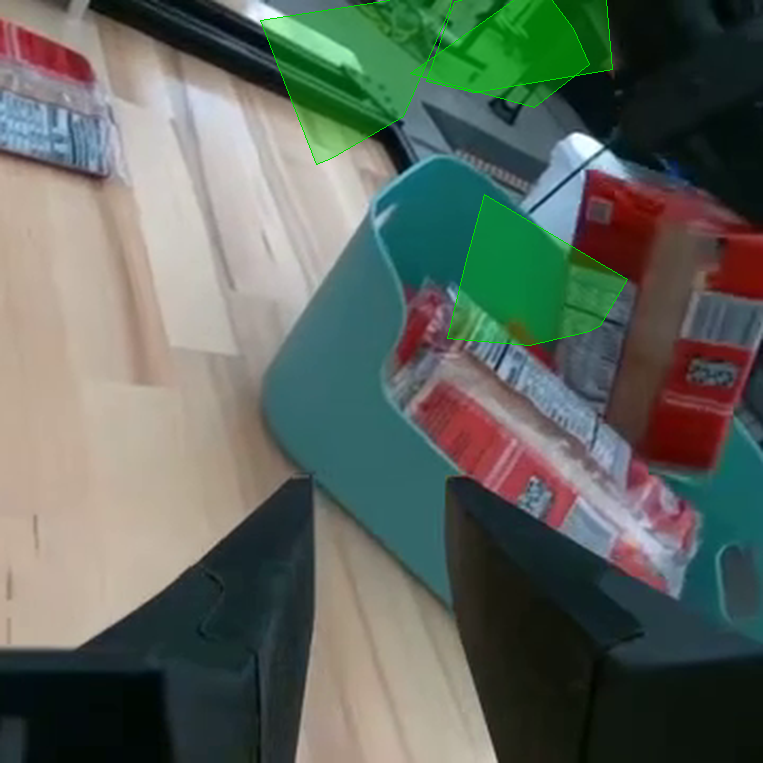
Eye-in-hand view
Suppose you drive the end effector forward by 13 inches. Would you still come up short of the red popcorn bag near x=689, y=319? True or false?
False
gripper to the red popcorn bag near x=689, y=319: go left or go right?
right
